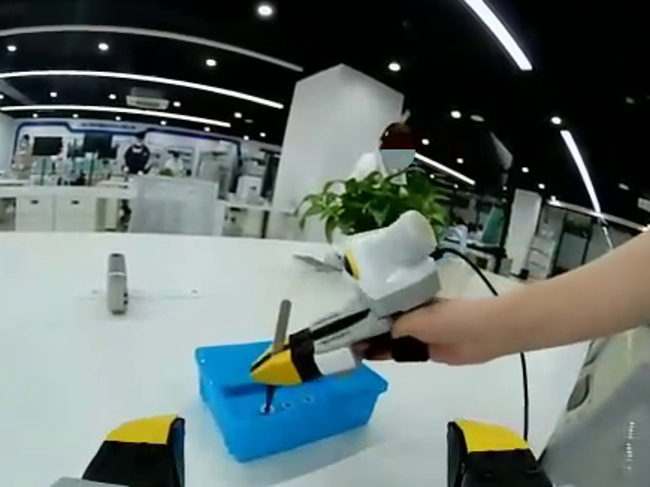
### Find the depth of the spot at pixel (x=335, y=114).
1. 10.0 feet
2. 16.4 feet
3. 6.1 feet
1

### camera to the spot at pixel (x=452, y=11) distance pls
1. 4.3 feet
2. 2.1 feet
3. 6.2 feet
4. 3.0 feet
3

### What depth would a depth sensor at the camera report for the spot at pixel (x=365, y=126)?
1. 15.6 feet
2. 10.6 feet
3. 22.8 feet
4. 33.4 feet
2

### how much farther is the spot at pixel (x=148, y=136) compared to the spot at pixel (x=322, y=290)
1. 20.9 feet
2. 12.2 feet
2

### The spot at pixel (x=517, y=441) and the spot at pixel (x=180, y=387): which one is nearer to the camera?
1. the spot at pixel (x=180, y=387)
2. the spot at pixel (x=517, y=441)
2

